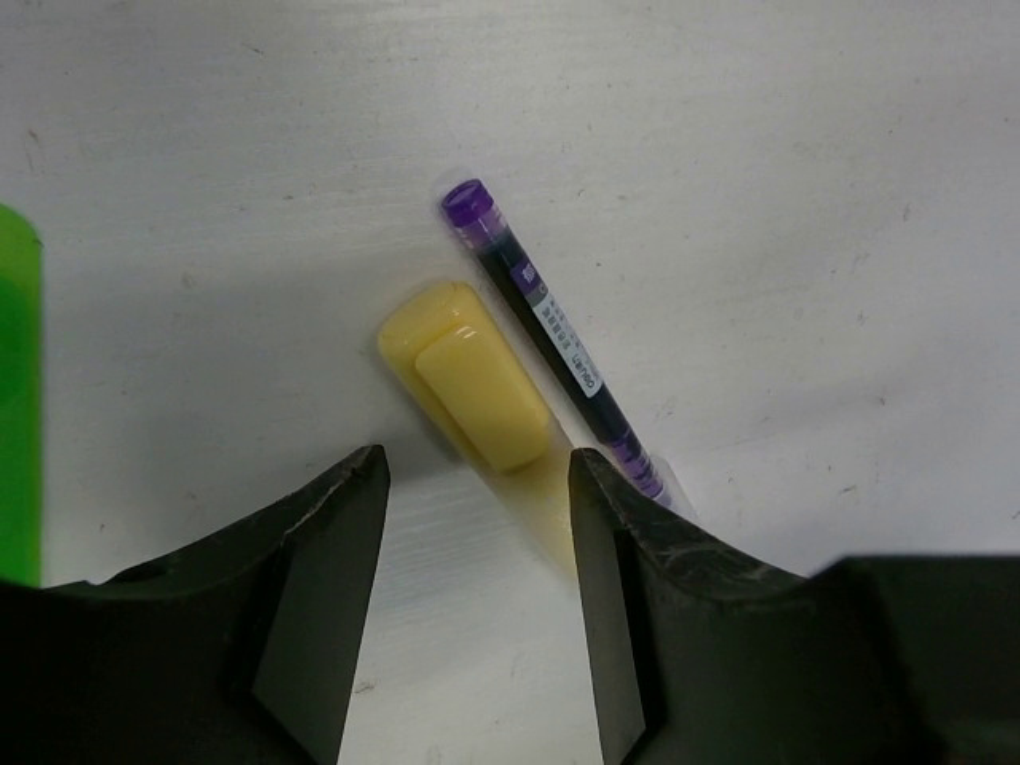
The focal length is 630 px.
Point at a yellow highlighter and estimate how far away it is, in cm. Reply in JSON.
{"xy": [443, 346], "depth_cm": 12.7}
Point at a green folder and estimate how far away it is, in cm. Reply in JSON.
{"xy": [26, 378], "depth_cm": 11.6}
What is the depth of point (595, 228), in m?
0.14
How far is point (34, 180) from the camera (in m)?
0.10
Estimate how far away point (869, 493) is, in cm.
23.3
